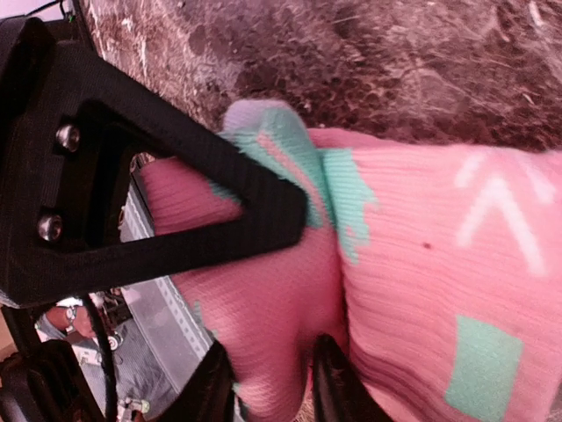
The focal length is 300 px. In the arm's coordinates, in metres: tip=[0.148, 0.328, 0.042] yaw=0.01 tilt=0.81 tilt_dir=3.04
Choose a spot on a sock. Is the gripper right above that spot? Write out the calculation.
Sock: at (266, 305)
Where the gripper would land: (273, 363)
Gap right in the image ≈ 0.002 m
Gap up in the image ≈ 0.030 m
Image right, in the arm's axes = (cos(yaw), sin(yaw)) = (cos(0.01), sin(0.01)) = (1.000, 0.010)
Image up, in the arm's axes = (-sin(yaw), cos(yaw)) = (-0.010, 1.000)
Move = gap right × image right + gap up × image up = 0.002 × (1.000, 0.010) + 0.030 × (-0.010, 1.000) = (0.002, 0.030) m
Goal = tip + move = (0.148, 0.328) + (0.002, 0.030) = (0.150, 0.358) m
Distance to move = √(0.002² + 0.030²) = 0.030 m
Lined up (within 0.02 m)? 0.030 ≥ 0.02, so no
